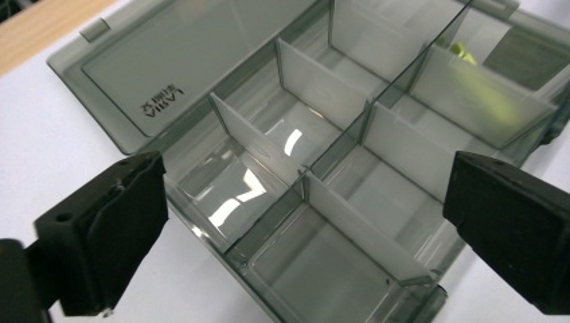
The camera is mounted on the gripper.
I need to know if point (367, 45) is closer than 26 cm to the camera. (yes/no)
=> yes
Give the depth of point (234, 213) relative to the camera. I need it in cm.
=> about 16.4 cm
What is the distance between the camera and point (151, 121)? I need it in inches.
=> about 7.6 in
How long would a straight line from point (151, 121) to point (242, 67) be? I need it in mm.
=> about 79 mm
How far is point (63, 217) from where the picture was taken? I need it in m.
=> about 0.059 m
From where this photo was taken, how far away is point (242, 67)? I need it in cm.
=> about 15.5 cm
